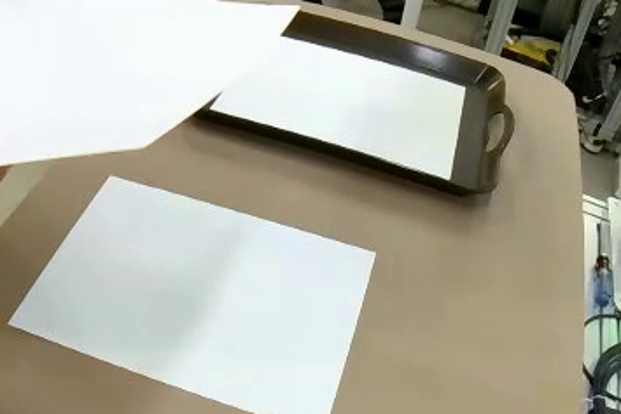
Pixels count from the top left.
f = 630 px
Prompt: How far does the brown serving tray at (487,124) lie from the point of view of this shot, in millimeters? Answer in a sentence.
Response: I'd estimate 769 mm.

